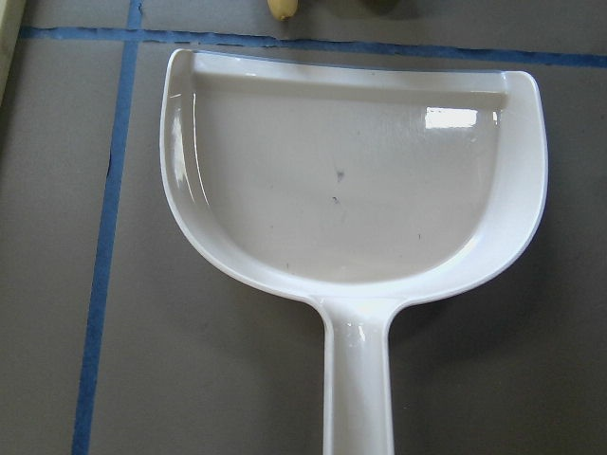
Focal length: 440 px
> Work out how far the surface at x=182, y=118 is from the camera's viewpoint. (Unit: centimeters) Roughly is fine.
29 centimeters
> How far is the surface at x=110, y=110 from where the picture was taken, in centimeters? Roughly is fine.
30 centimeters
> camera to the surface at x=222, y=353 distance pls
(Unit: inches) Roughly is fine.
11 inches
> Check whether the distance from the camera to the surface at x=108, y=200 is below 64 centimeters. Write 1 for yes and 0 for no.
1
